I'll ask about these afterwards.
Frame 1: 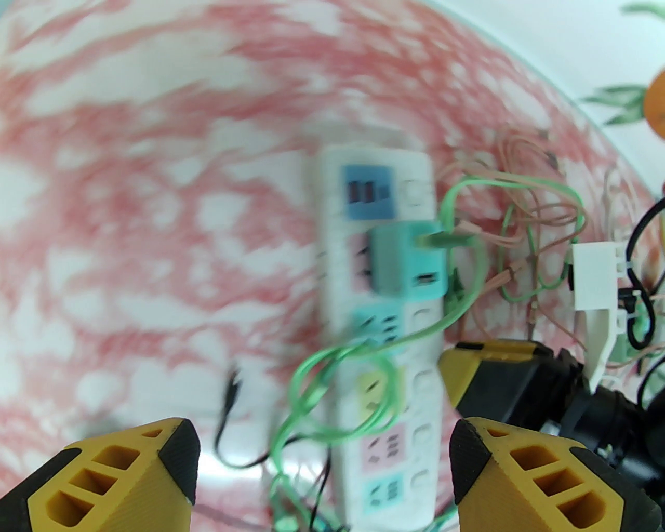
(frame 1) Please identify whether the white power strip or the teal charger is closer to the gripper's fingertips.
the teal charger

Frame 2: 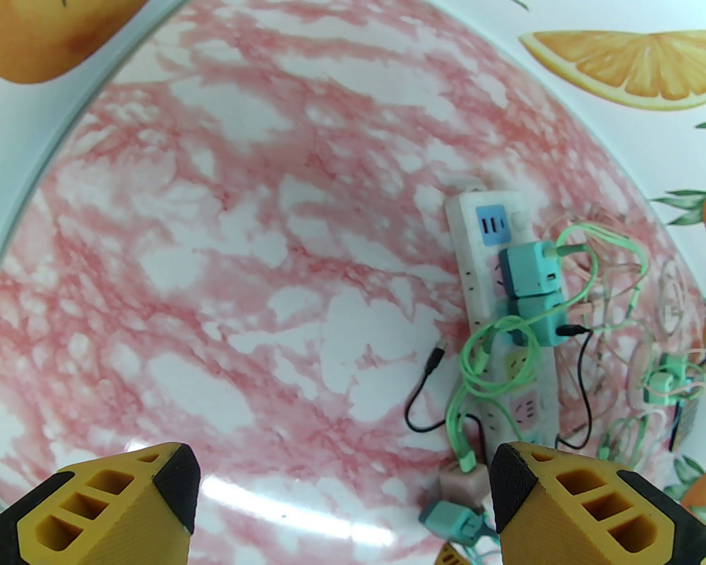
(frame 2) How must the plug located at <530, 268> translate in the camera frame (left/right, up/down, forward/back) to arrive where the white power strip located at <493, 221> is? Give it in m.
0.014 meters to the left, 0.041 meters up and 0.040 meters forward

